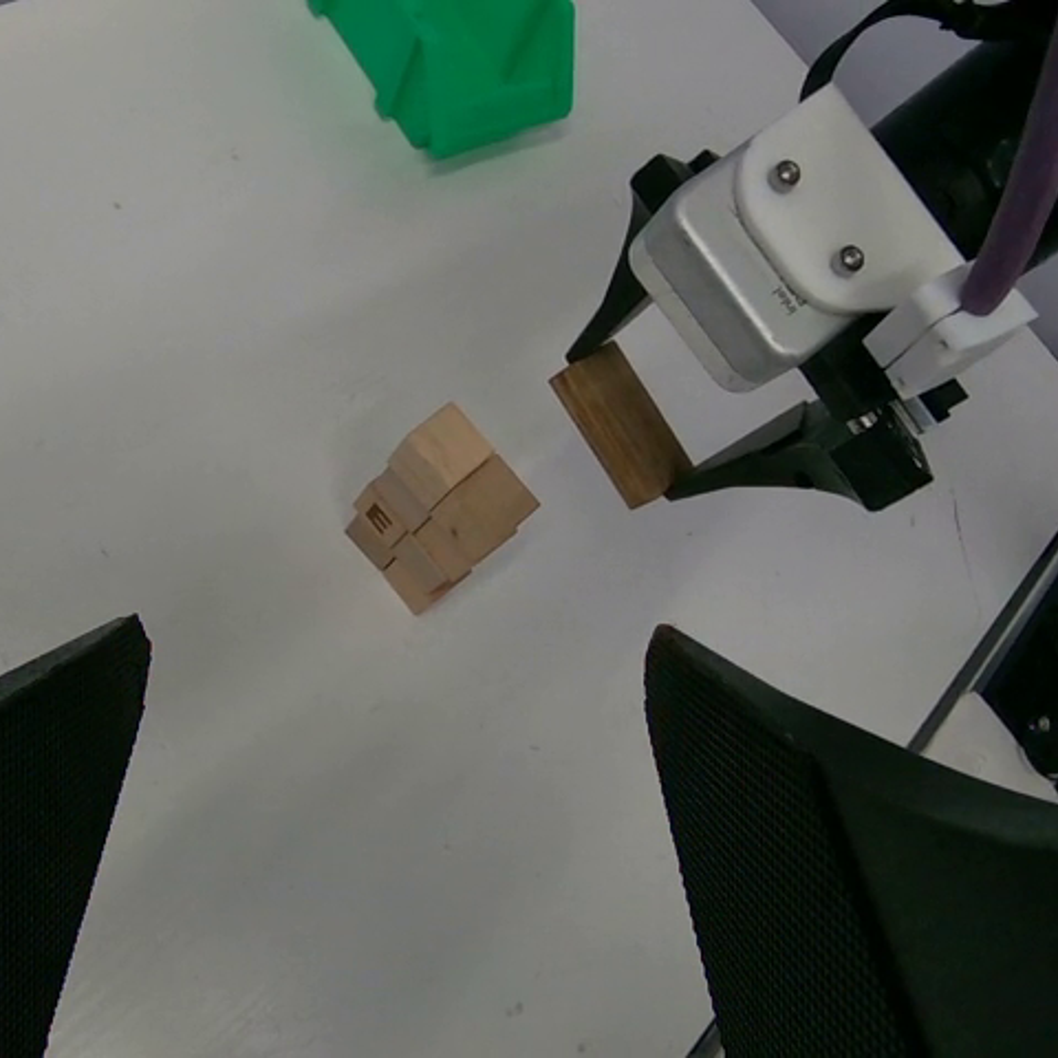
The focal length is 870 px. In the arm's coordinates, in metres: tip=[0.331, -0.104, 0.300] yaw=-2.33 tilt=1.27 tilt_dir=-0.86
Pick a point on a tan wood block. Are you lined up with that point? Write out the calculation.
Tan wood block: at (611, 406)
Going straight down, the gripper lands at: (224, 781)
Error right in the picture ~ 0.111 m
Error up in the picture ~ 0.124 m
Picture right, in the arm's axes = (cos(yaw), sin(yaw)) = (cos(-2.33), sin(-2.33)) = (-0.688, -0.725)
Picture up, in the arm's axes = (-sin(yaw), cos(yaw)) = (0.725, -0.688)
Move = error right * picture right + error up * picture up = 0.111 * (-0.688, -0.725) + 0.124 * (0.725, -0.688) = (0.014, -0.166) m
Target = tip + move = (0.331, -0.104) + (0.014, -0.166) = (0.345, -0.270) m
Distance to move = sqrt(0.014**2 + (-0.166)**2) = 0.167 m
Lined up (within 0.02 m)? 0.167 >= 0.02, so no
